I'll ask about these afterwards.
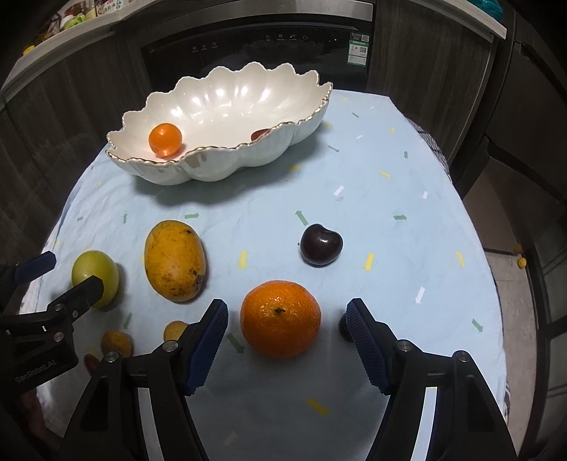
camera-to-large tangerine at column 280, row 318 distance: 10.8cm
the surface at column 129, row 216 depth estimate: 19.4cm
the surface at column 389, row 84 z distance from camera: 38.0cm
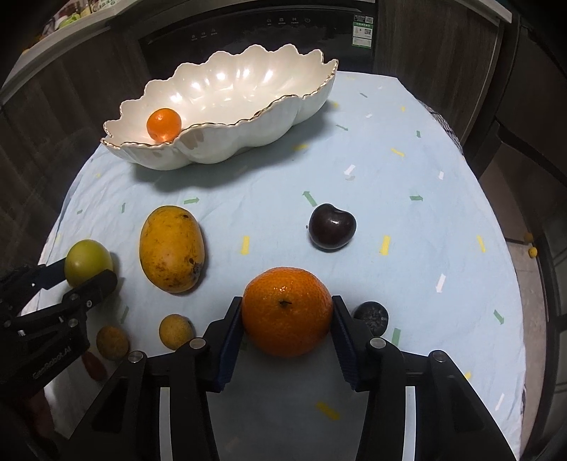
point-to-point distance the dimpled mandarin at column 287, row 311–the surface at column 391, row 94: 34.1cm
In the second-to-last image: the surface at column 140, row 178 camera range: 22.6cm
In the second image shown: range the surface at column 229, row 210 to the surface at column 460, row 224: 19.1cm
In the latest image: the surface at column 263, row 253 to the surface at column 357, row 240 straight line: 6.4cm
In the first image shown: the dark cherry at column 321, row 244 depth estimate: 14.7cm
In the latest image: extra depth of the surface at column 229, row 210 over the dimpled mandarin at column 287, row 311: 7.5cm
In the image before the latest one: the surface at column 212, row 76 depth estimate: 27.7cm
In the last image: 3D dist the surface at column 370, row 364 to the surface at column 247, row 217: 12.8cm
